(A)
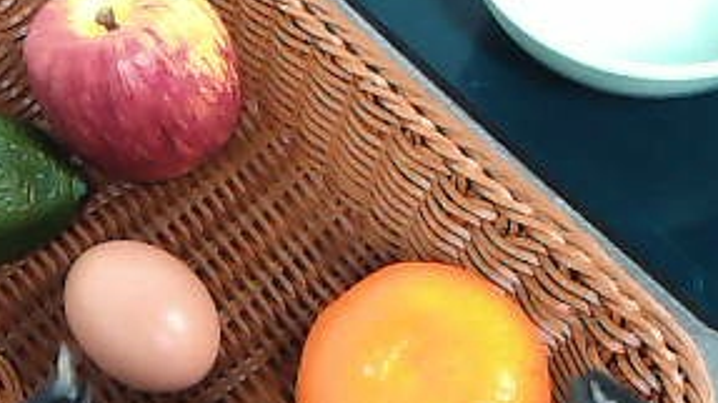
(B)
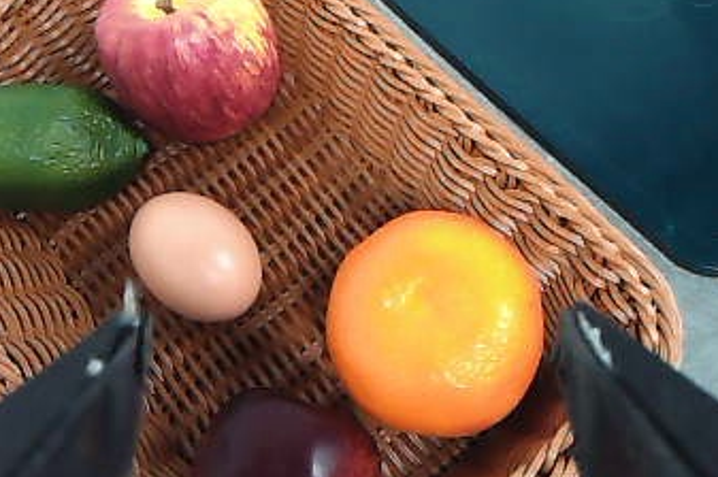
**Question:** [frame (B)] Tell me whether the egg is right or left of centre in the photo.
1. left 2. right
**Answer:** 1. left

